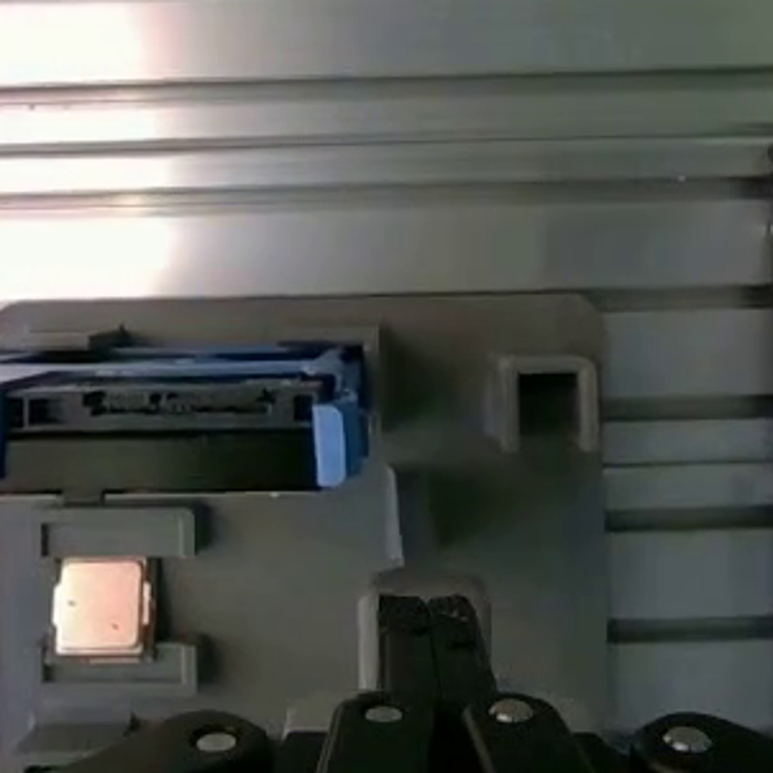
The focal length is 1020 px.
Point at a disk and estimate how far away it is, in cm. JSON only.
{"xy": [101, 415], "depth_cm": 21.3}
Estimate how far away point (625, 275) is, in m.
0.364
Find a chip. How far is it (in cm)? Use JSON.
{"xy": [93, 607], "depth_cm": 34.7}
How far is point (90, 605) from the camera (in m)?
0.347
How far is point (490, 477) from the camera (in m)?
0.357
